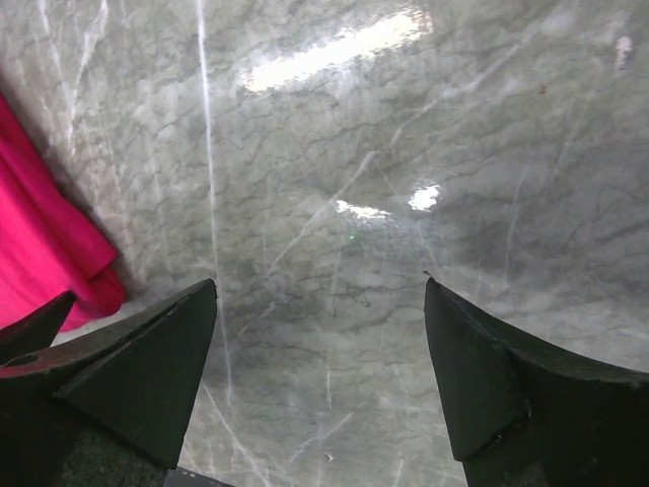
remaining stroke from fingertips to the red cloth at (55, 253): 7 centimetres
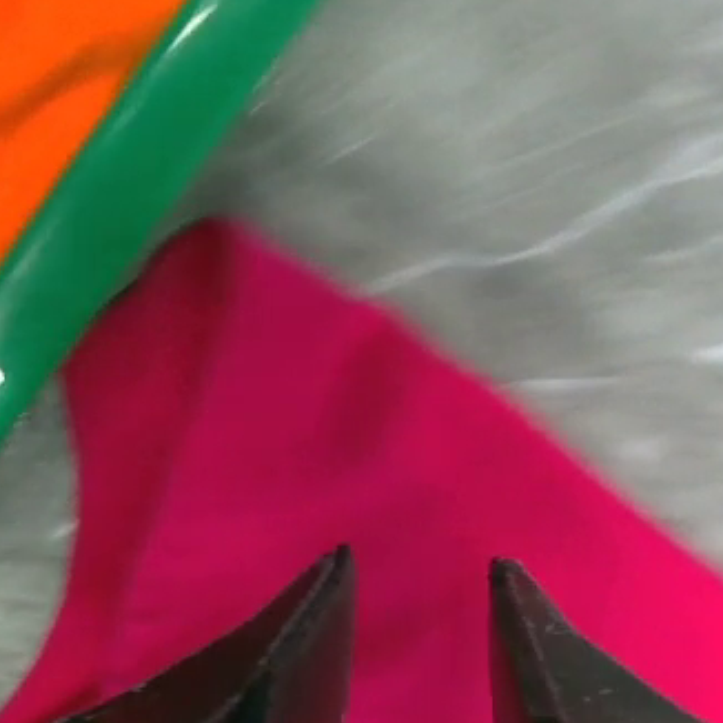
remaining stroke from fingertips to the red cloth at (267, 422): 4 centimetres
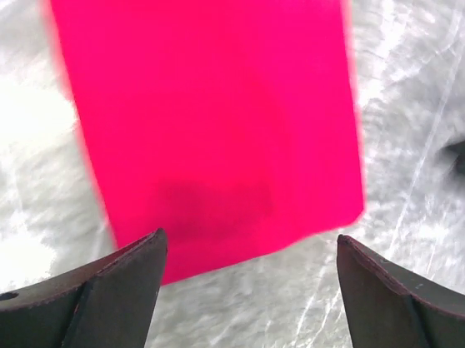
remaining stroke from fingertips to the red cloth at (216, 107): 14 centimetres
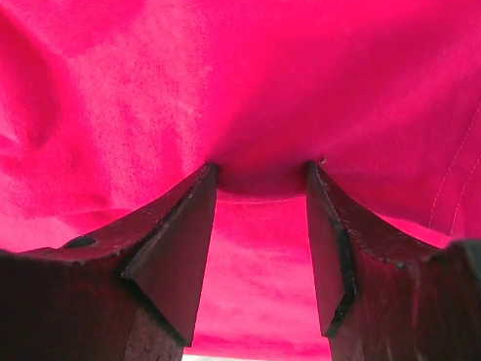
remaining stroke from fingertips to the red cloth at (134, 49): 2 centimetres
